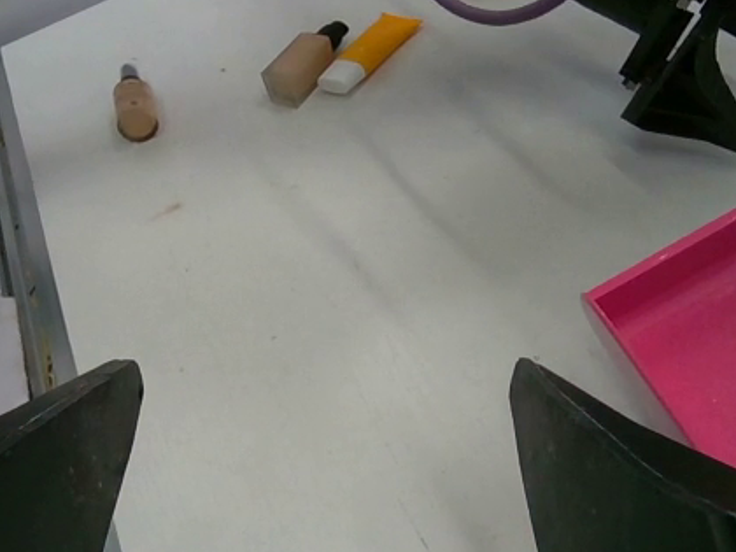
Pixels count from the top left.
At what distance from the camera does pixel [600, 39] appear?
Answer: Maybe 59.5 centimetres.
At what distance from the camera does pixel [566, 360] appear?
Answer: Maybe 41.1 centimetres.
At what distance from the camera does pixel [186, 240] appear?
Answer: Maybe 53.9 centimetres.
At what distance from the camera does pixel [386, 516] appear?
Answer: Maybe 37.1 centimetres.
At what distance from the camera does pixel [74, 35] appear?
Answer: Maybe 78.9 centimetres.
